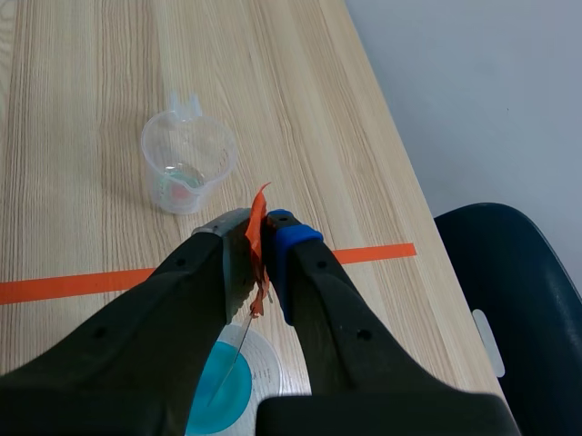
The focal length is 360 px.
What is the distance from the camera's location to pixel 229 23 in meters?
0.589

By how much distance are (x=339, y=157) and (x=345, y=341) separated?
0.510m

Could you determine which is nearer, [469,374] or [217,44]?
[469,374]

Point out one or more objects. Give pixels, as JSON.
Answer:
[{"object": "small orange-red tie", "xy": [258, 219]}]

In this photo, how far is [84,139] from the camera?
0.408 m

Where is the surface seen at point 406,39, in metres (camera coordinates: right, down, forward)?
(0.258, -0.416, 0.829)

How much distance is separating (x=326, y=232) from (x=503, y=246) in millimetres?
303

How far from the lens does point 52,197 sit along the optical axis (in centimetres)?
36.8

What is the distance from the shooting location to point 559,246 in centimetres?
107.5

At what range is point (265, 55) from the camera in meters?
0.589

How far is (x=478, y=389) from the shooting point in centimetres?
47.9

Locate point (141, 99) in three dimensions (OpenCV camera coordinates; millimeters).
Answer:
(-202, -153, 461)

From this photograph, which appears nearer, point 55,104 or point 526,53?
point 55,104

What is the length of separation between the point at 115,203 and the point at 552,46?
0.873 meters

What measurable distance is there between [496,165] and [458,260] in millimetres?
508

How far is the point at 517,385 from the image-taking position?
0.540 metres

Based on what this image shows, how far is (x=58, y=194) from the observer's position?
1.220 feet
